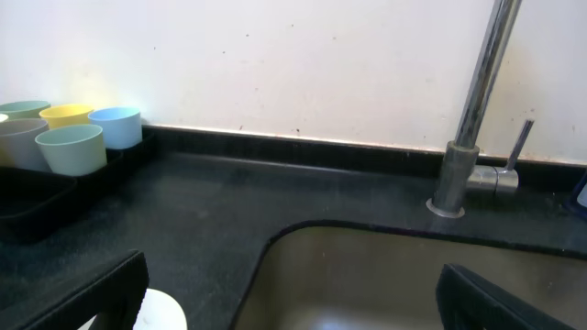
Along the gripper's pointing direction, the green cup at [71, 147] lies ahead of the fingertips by 27.5 centimetres.
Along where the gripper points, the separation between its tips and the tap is 26.1 centimetres.
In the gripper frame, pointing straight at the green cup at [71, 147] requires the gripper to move down.
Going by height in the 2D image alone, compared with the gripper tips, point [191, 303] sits lower.
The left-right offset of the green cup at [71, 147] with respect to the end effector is 29.1 centimetres left.
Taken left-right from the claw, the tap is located 21.6 centimetres right.
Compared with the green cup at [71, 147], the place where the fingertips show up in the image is lower.
